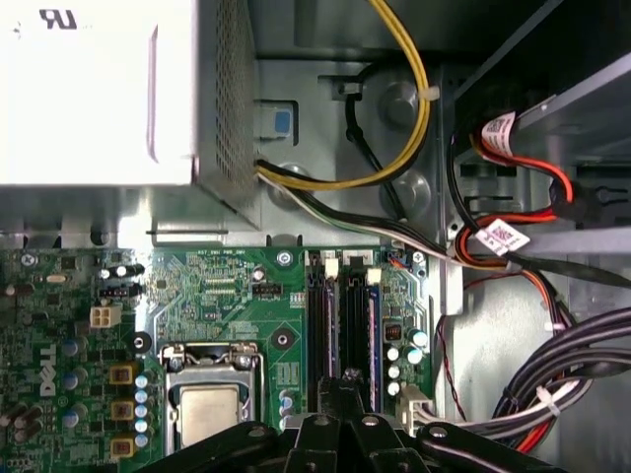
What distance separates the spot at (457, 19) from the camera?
about 181 mm
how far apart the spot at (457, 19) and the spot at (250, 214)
about 133 mm
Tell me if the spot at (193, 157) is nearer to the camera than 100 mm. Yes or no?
yes
